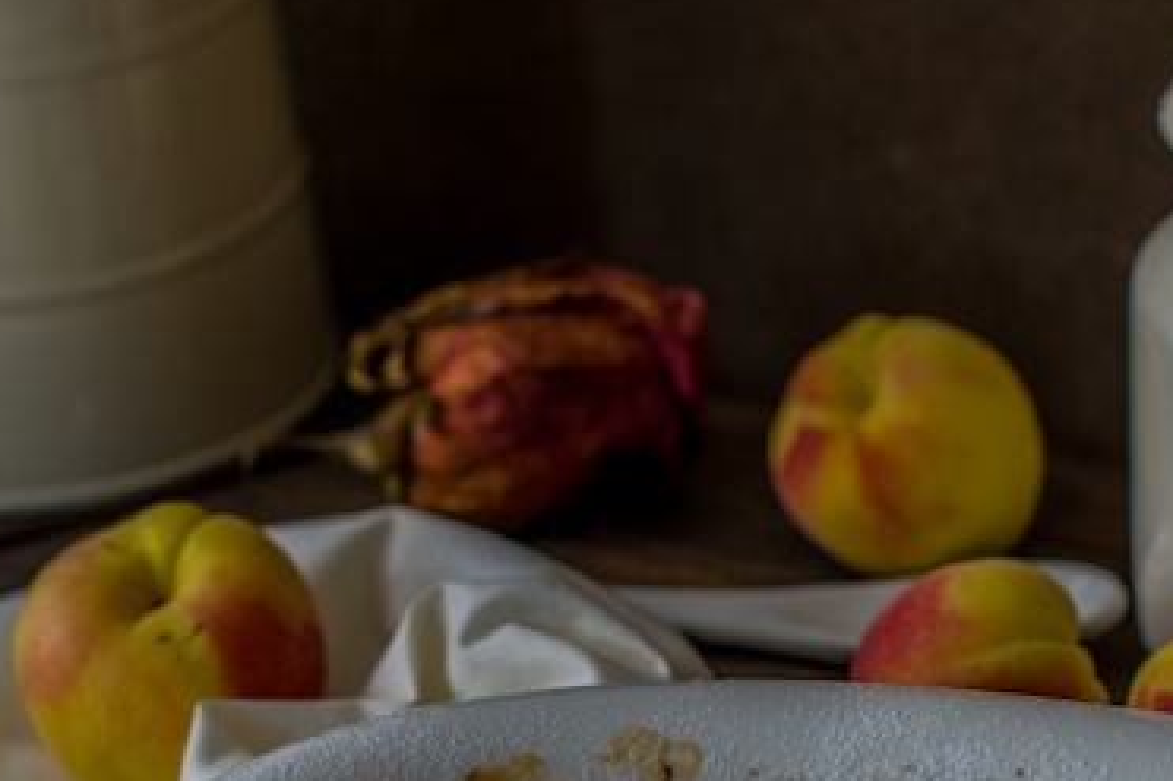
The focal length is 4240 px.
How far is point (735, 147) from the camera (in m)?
1.105
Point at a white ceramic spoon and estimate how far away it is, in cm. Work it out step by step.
Pixel: (842, 611)
Endpoints: (621, 592), (1127, 592)
Size in pixels = 1127 - 621 = 506 px
Physical size ≈ 11.1 cm
Distance from the camera = focal length × physical size / size in pixels = 4240 × 11.1 / 506 = 93.0 cm
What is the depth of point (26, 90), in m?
0.982
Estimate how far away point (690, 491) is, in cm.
102.1
